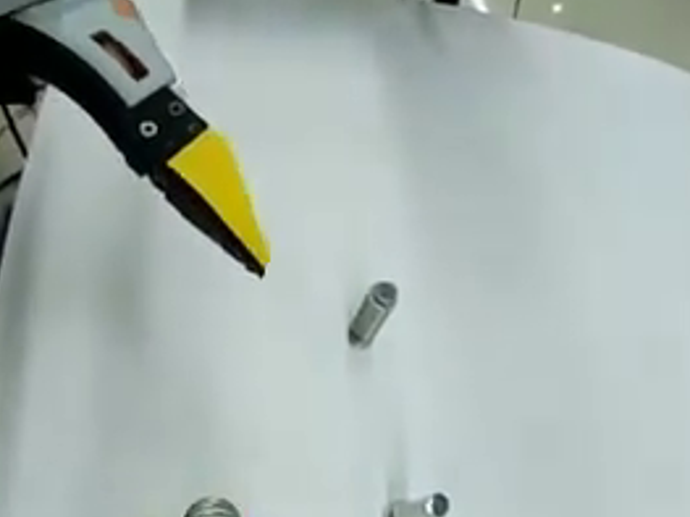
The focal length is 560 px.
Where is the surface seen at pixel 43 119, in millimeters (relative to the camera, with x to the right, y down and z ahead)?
(-224, -112, 370)

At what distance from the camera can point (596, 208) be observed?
17.64 inches

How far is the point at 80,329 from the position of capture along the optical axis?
0.295 metres

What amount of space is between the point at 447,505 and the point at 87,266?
0.818 feet

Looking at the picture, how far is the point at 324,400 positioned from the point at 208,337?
0.251 feet

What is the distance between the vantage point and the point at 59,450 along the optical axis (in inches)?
10.13

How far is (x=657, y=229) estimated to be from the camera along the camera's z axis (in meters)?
0.459

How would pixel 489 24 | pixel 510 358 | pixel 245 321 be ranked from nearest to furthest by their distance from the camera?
pixel 245 321 → pixel 510 358 → pixel 489 24

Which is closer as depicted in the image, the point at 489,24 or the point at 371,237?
the point at 371,237

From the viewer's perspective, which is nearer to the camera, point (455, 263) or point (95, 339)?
point (95, 339)

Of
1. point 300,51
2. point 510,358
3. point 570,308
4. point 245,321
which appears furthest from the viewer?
point 300,51

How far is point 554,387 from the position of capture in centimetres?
35.0

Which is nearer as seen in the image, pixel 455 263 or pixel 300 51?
pixel 455 263

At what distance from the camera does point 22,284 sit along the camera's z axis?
0.299 metres

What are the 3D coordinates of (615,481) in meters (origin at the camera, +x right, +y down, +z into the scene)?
(0.194, 0.142, 0.326)

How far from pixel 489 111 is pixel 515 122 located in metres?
0.026

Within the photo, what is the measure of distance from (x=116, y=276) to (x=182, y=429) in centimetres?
10.4

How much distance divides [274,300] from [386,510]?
0.141 meters

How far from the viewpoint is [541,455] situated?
32.3cm

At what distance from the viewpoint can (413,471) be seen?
0.985ft

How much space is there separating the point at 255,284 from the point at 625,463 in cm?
28.4

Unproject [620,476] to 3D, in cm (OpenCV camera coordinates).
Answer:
(19.9, 14.0, 32.9)

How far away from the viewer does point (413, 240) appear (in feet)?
1.251
